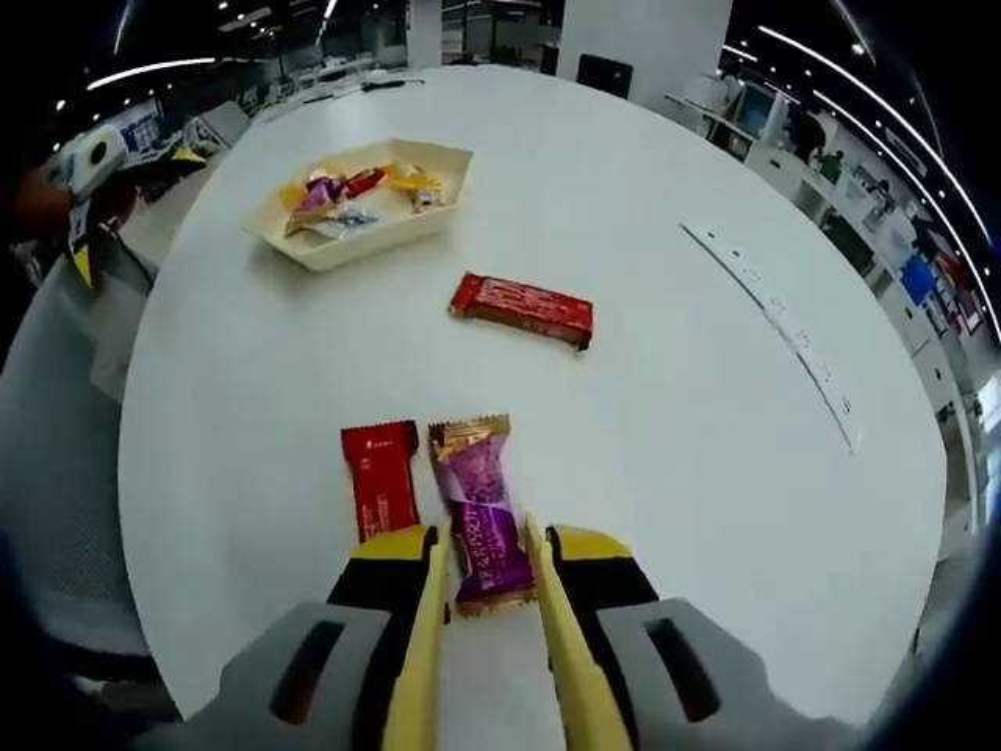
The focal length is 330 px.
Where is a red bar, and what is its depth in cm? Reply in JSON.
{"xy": [523, 307], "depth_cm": 18.7}
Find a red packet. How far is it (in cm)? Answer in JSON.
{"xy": [380, 477], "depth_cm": 13.7}
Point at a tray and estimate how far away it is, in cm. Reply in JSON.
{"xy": [419, 201], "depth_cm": 24.0}
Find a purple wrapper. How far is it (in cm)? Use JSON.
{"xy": [480, 528], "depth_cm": 12.4}
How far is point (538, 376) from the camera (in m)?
0.179
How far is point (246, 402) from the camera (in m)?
0.162
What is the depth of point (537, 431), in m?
0.163
